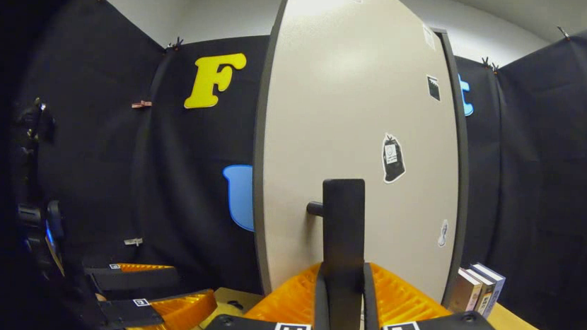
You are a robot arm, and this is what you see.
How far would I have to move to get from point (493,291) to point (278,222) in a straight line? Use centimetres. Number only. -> 57.2
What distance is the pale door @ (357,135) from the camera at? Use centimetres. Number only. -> 17.3
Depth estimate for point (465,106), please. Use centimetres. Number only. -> 81.9
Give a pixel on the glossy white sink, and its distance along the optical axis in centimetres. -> No glossy white sink in this image
